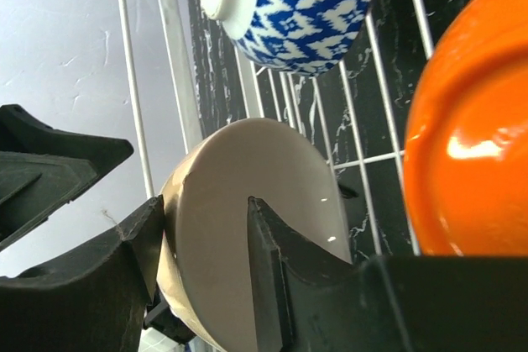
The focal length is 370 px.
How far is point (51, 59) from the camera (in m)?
0.595
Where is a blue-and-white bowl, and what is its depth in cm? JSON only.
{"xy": [288, 4], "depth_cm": 16.1}
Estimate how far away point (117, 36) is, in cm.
61.7
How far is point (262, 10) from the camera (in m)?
0.169
